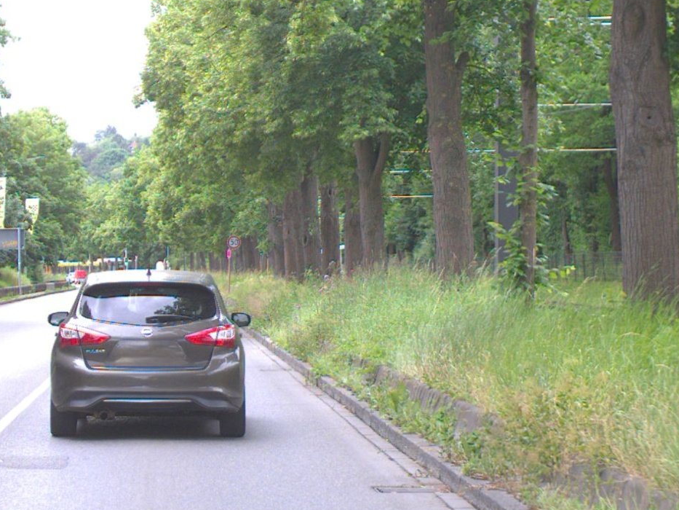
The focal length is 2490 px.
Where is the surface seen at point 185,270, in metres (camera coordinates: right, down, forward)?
(-1.40, 0.14, 22.65)

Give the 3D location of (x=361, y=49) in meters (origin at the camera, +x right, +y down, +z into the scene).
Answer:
(0.45, -4.25, 52.41)

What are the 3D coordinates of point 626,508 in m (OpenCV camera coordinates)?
(1.40, 1.23, 12.20)

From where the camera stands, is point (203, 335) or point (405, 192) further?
point (405, 192)

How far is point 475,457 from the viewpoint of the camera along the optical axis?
18.2 m

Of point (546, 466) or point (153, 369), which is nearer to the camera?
point (546, 466)

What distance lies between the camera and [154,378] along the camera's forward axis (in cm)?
2126

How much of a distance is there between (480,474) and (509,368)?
359 centimetres

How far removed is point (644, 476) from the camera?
45.0 ft

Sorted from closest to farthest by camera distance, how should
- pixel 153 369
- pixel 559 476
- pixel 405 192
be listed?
pixel 559 476
pixel 153 369
pixel 405 192

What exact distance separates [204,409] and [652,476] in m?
8.18

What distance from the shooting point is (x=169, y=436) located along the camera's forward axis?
22.4 m

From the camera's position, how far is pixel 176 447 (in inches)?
830

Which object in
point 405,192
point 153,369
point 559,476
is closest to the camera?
point 559,476

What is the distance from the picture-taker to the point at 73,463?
19.3 meters

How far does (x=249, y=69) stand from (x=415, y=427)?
130 ft

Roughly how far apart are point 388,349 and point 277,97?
2382cm

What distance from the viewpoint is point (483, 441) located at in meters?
17.9

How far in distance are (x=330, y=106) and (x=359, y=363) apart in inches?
811

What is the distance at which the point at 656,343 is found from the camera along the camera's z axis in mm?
19277

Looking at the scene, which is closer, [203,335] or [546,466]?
[546,466]

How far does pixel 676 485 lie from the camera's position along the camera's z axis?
12.3 meters

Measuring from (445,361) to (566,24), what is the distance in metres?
9.63
